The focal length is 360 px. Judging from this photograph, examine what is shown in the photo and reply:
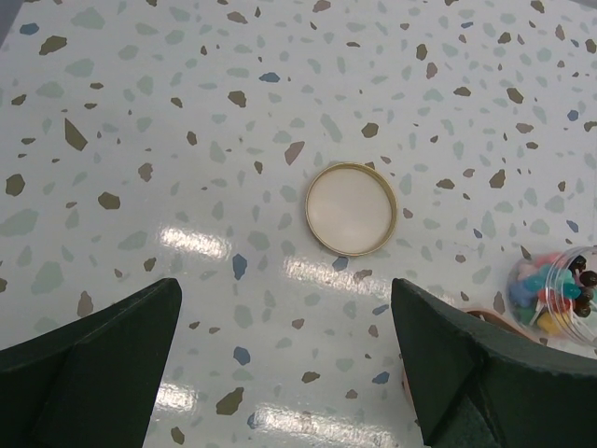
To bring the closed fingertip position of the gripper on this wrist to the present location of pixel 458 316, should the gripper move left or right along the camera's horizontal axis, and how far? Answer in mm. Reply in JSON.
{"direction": "right", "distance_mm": 51}

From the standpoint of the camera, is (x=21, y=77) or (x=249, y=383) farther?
(x=21, y=77)

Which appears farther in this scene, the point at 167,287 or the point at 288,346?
the point at 288,346

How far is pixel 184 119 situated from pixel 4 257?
0.603ft

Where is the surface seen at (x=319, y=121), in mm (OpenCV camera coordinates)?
(14, -101, 350)

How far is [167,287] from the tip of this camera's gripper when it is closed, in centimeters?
4.5

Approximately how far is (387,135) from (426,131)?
43mm

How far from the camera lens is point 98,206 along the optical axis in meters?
0.305

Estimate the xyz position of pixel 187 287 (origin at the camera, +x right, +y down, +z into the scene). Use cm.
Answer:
(-9.8, 5.0, 30.2)

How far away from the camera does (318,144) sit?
0.346m

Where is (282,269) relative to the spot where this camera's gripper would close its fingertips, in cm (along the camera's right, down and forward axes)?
(-1.1, 1.2, 16.8)

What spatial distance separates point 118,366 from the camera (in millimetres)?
97

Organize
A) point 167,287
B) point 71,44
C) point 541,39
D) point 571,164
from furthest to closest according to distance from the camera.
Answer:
point 541,39 > point 571,164 > point 71,44 > point 167,287

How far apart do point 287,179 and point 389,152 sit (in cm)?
10.5

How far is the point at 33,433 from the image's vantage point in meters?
0.067

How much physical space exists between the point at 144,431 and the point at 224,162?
24.8 centimetres

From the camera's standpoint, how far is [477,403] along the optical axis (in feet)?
0.255

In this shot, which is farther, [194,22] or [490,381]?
[194,22]

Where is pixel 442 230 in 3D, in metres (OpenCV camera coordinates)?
(0.132, 0.003, 0.346)

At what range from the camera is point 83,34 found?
33.4cm

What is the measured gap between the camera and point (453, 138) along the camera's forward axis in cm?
36.9

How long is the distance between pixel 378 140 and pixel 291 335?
0.201 metres

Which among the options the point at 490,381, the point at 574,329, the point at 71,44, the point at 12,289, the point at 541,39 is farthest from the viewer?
the point at 541,39

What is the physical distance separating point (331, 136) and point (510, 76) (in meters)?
0.221

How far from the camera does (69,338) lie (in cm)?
8.5

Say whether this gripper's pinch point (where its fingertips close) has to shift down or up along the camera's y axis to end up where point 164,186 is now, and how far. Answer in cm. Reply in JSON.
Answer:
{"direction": "up", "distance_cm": 6.0}

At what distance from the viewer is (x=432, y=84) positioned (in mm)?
378
